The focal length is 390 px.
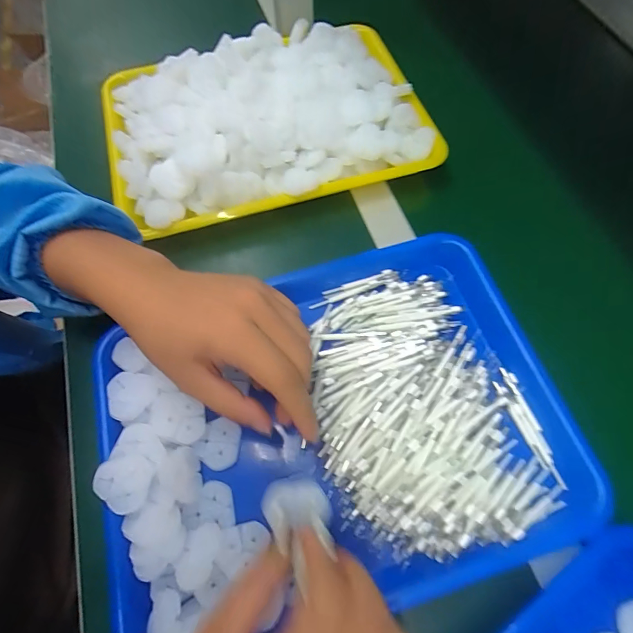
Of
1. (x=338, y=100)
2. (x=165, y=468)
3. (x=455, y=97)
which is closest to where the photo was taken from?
(x=165, y=468)

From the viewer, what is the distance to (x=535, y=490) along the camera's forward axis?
27.8 cm

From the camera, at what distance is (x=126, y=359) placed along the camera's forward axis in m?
0.307

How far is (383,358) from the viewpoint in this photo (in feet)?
1.023

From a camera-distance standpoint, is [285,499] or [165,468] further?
[165,468]

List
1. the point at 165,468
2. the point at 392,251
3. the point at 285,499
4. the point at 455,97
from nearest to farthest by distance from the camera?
the point at 285,499, the point at 165,468, the point at 392,251, the point at 455,97

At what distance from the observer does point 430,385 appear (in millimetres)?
309

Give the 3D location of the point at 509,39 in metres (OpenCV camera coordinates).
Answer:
(0.364, -0.523, 0.734)

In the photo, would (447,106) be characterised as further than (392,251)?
Yes

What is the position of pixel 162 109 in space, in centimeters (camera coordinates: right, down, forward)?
(-15.1, -20.4, 38.3)

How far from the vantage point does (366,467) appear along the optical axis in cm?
28.2

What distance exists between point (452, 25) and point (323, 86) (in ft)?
1.422

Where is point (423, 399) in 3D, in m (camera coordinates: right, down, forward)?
(0.084, 0.064, 0.303)

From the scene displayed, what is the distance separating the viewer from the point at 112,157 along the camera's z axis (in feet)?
1.279

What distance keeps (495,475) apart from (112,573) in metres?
0.266

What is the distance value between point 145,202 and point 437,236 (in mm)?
273

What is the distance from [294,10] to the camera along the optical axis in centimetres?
44.1

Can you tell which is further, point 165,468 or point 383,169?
point 383,169

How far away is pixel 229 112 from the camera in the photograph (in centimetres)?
37.0

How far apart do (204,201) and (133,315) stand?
155 millimetres

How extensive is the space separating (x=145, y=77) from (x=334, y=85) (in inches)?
7.96

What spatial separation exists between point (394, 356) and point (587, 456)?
150mm

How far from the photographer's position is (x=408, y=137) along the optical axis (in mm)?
402
